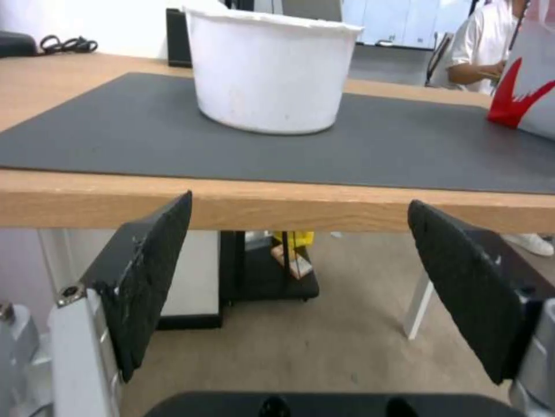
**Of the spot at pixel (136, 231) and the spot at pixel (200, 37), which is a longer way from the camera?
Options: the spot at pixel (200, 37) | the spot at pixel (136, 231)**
the spot at pixel (200, 37)

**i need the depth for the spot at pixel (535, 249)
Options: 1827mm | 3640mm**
1827mm

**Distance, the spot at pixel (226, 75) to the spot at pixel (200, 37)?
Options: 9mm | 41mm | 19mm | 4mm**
41mm

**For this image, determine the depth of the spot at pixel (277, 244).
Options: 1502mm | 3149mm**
1502mm

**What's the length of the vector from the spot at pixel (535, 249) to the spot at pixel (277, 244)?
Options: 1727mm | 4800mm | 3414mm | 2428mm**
1727mm

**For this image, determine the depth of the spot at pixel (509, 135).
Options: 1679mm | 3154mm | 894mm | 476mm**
476mm

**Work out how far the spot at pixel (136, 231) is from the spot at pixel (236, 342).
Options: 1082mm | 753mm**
1082mm

